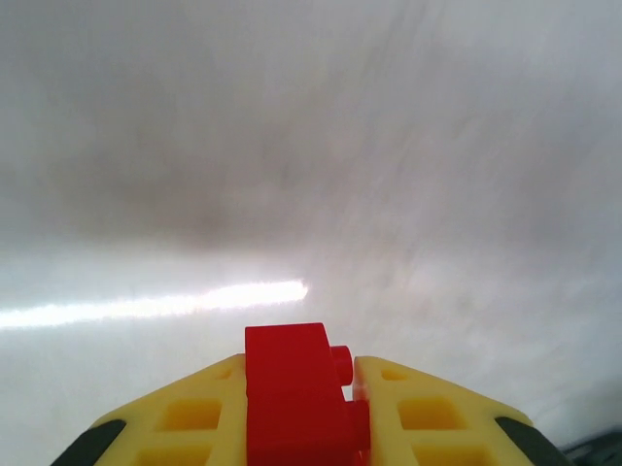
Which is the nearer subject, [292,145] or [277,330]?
[277,330]

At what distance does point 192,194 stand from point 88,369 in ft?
0.239

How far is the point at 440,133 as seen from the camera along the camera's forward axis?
17.1 cm

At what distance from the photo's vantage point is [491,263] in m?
0.211

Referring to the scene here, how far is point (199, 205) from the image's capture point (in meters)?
0.135

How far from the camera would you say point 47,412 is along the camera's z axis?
13.3 cm

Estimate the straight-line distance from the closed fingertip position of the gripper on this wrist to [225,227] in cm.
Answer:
6.9

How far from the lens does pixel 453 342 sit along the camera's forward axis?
0.712 ft

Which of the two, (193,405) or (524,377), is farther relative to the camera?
(524,377)

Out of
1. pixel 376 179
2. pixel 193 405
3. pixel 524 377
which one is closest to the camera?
pixel 193 405

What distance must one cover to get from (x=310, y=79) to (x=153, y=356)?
0.119 metres

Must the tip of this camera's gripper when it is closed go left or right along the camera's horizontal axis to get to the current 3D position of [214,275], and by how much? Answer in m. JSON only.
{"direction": "left", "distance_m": 0.035}

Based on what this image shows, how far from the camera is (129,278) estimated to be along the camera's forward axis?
0.434ft

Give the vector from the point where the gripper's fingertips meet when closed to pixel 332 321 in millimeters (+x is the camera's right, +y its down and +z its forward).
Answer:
(12, 5, 83)

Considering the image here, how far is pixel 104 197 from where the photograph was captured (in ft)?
0.400

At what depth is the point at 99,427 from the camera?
0.060 meters

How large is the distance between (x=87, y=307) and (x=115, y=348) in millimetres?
19

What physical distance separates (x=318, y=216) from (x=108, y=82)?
0.284 ft

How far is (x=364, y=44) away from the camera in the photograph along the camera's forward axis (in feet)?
0.474

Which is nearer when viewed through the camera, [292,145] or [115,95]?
[115,95]

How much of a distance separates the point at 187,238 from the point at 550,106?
0.193 metres

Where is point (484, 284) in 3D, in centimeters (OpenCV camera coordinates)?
(10.1, 2.9, 21.4)

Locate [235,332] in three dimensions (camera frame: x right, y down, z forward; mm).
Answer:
(-29, 40, 156)

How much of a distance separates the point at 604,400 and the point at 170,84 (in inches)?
16.25

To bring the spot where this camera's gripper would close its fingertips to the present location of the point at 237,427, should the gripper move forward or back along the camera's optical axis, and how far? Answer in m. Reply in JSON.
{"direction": "back", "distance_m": 0.033}

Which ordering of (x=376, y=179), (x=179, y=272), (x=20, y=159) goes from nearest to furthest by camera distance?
(x=20, y=159) < (x=179, y=272) < (x=376, y=179)

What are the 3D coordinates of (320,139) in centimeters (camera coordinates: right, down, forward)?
(0.6, -3.7, 14.8)
